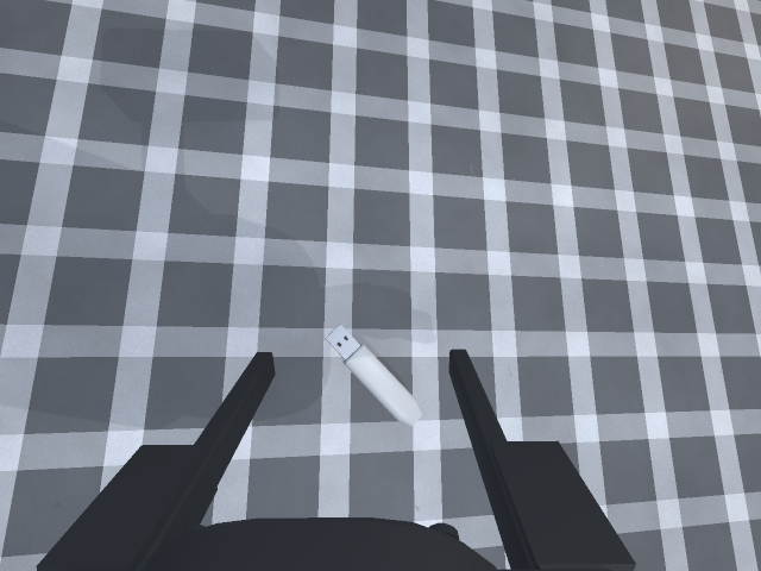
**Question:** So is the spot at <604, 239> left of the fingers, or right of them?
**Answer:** Right

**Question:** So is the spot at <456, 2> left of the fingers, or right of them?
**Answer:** Right

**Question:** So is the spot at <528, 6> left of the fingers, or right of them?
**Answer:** Right

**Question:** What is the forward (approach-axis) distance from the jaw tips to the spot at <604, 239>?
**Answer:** 62mm

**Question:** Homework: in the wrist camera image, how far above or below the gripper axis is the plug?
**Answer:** Down: 6mm

